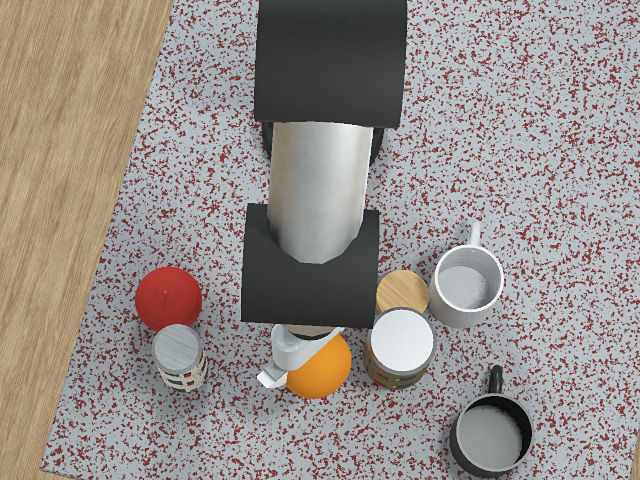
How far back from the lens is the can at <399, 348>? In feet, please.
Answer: Its depth is about 5.4 feet.
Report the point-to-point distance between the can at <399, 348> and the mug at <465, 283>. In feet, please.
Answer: About 0.5 feet.
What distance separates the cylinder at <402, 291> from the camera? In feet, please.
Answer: Depth: 5.8 feet.
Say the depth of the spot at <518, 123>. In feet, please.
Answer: Estimated at 6.0 feet.
